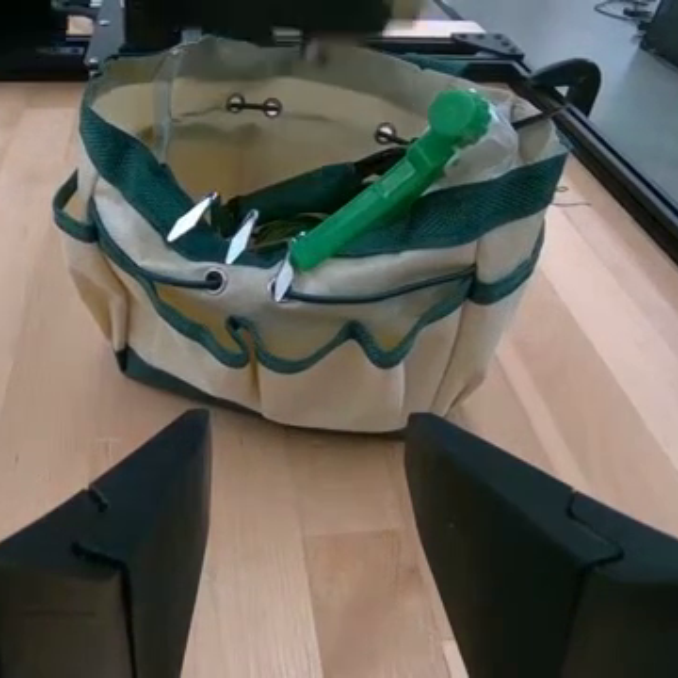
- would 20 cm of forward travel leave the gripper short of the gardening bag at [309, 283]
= no
